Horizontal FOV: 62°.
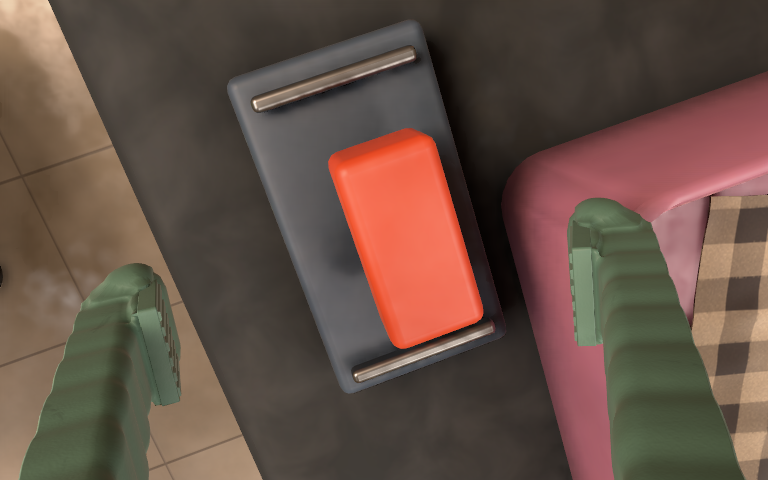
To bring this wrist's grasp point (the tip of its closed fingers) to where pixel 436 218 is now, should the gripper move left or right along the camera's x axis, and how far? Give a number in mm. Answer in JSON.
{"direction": "right", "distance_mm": 27}

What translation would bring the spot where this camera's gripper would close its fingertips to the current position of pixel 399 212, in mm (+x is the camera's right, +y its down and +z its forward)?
(12, -27, 35)

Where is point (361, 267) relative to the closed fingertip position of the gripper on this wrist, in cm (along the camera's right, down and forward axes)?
(-0.7, -0.1, 10.2)

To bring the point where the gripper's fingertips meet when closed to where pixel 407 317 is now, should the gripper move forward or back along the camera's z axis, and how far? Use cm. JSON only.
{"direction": "forward", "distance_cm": 4.8}

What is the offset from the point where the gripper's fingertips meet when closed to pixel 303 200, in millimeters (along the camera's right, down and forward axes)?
(-35, -35, 88)

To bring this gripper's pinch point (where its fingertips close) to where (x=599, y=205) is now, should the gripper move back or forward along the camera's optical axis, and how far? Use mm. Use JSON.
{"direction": "back", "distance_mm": 21}

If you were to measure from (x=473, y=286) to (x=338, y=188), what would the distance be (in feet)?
0.244

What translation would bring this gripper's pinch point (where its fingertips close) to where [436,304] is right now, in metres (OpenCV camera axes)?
(0.028, 0.013, 0.049)

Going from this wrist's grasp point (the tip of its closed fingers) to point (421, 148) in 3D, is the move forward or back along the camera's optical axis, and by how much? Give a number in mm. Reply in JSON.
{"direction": "forward", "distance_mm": 30}

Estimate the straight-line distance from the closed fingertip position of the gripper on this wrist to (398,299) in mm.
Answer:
48

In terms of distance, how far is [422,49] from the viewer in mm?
312

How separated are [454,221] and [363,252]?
0.041 m

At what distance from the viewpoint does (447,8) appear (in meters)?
0.340

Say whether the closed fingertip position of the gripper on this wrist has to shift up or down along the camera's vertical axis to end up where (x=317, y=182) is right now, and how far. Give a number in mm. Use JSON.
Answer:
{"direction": "up", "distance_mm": 44}

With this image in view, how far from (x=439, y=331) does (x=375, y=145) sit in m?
0.087

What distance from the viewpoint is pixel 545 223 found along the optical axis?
0.308m

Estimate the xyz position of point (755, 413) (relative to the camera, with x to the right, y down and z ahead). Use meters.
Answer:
(0.249, 0.116, 0.430)

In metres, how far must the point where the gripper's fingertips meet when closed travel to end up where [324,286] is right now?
0.105

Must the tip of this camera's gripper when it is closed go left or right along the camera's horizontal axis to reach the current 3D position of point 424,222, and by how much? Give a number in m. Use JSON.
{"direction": "right", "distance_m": 0.022}

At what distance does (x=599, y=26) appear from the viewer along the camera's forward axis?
35.6 cm
